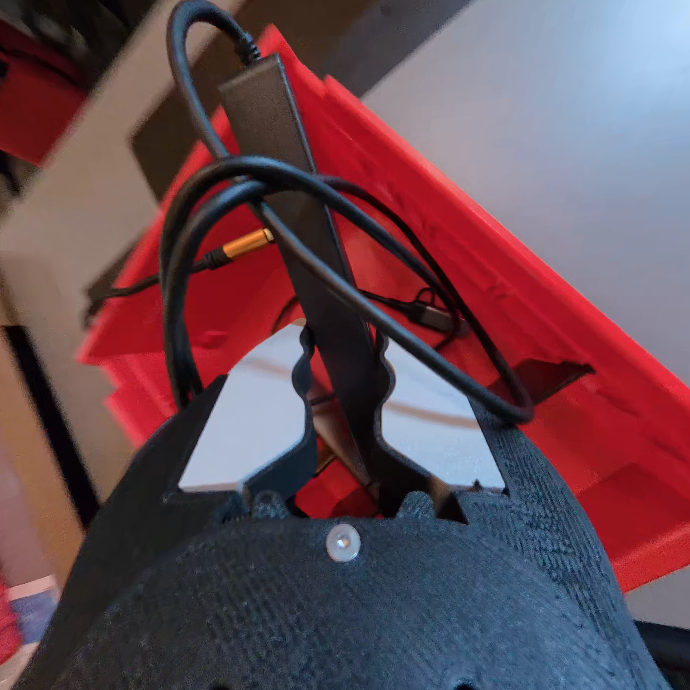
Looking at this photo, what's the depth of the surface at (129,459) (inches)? The camera is 13.1 in from the surface at (129,459).
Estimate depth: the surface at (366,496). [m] Looks like 0.214 m.
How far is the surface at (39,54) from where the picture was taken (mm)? The depth is 1153 mm.
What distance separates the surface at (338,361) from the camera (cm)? Somewhere near 12.0 cm.
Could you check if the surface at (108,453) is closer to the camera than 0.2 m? No.
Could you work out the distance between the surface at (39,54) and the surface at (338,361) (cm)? About 197.2 cm, straight-line.
